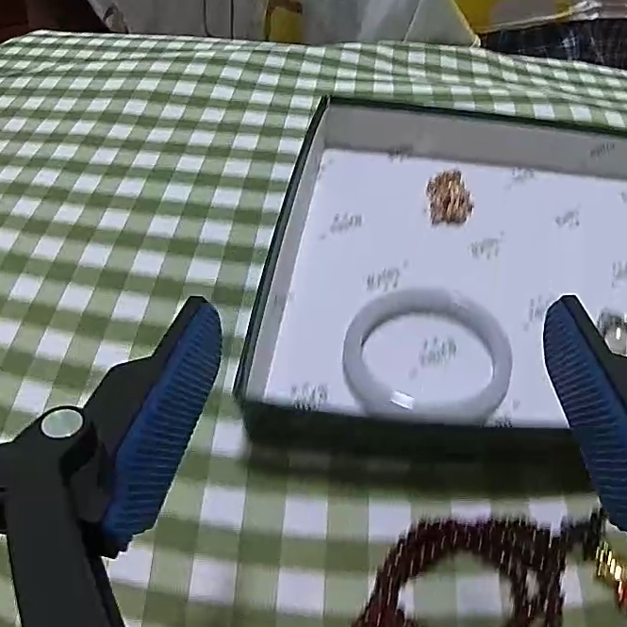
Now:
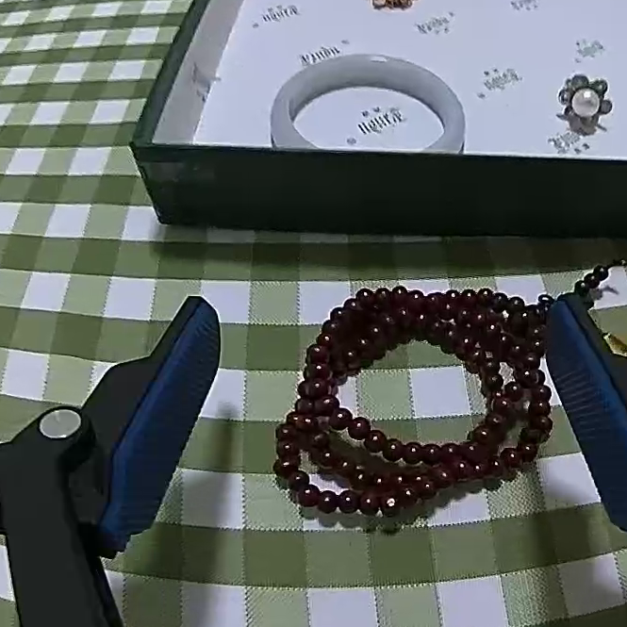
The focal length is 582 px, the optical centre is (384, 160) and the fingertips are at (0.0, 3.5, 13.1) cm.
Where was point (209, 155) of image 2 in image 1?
[304, 413]
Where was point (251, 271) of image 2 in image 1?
[327, 490]
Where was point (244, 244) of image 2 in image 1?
[321, 466]
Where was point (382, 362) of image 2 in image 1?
[434, 573]
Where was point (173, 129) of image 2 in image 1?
[263, 366]
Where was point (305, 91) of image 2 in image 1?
[372, 322]
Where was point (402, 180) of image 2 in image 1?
[459, 436]
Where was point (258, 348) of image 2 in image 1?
[335, 557]
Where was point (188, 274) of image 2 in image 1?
[272, 488]
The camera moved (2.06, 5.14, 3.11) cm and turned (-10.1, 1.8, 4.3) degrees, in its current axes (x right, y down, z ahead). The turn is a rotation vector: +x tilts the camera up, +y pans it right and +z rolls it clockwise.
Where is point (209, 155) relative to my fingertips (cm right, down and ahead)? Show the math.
Same point in image 1: (304, 413)
Lens distortion: too large to triangulate
Estimated depth: about 15.0 cm
Right of the camera: about -4.7 cm
Down from the camera: about -0.1 cm
From the fingertips = (right, down, depth) - fingertips = (-4.7, -0.1, 15.0) - (0.0, 3.5, 13.1) = (-4.7, -3.6, 1.9) cm
Between the fingers? no
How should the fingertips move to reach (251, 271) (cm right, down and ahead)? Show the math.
Same point in image 1: (327, 490)
Lens distortion: too large to triangulate
Estimated depth: about 16.5 cm
Right of the camera = (x - centre x) * depth / focal length = (251 - 384) * 16.5 / 582 = -3.8 cm
Down from the camera = (y - centre y) * depth / focal length = (271 - 160) * 16.5 / 582 = 3.1 cm
From the fingertips = (right, down, depth) - fingertips = (-3.8, 3.1, 16.5) - (0.0, 3.5, 13.1) = (-3.8, -0.4, 3.4) cm
Between the fingers? no
